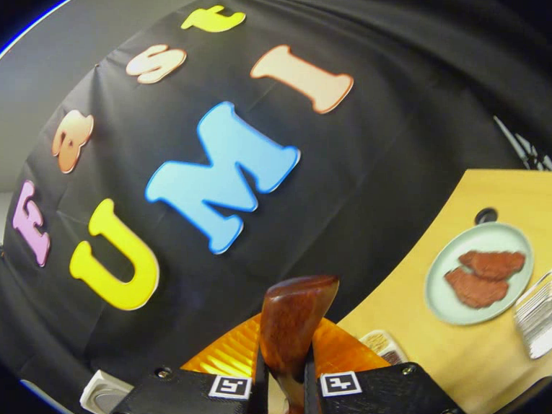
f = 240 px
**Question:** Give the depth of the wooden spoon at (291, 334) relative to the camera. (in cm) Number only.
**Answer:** 7

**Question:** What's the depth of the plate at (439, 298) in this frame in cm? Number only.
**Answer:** 28

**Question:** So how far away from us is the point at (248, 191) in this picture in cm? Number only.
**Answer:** 55

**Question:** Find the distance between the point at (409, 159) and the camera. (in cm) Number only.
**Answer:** 54

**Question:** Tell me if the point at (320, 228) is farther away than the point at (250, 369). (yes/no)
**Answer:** yes

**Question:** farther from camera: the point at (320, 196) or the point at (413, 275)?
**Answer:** point at (320, 196)

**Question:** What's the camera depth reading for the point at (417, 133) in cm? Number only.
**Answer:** 53

